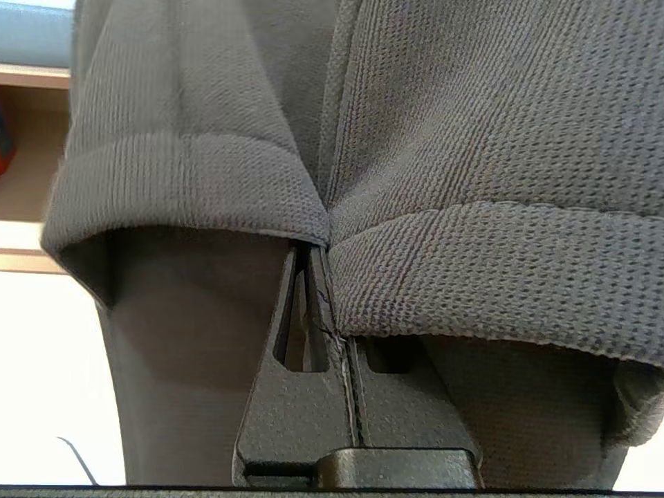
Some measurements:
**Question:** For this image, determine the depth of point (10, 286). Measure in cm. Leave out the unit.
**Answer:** 81.4

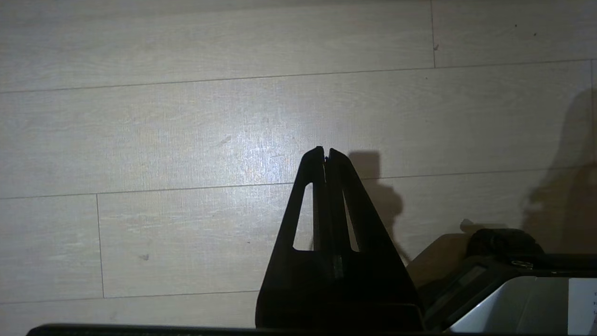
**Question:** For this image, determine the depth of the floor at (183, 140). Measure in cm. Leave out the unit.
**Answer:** 56.3

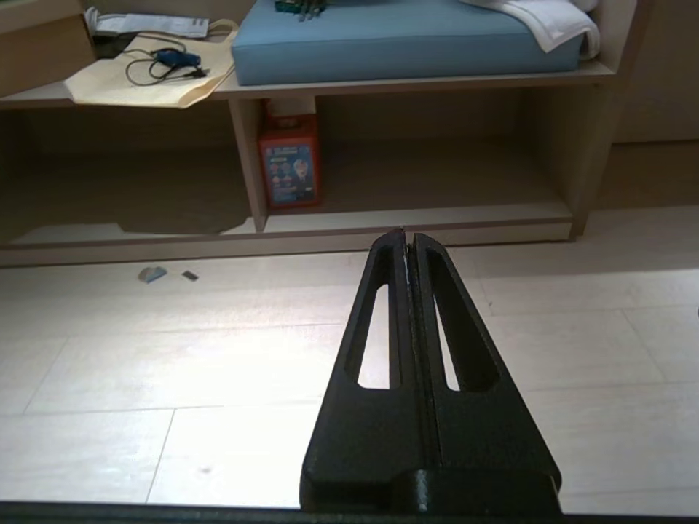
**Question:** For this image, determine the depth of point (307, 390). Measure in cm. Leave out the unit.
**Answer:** 89.7

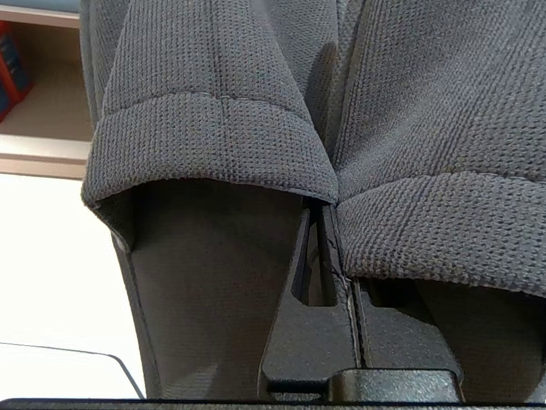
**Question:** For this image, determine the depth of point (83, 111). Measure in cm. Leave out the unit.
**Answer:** 110.5

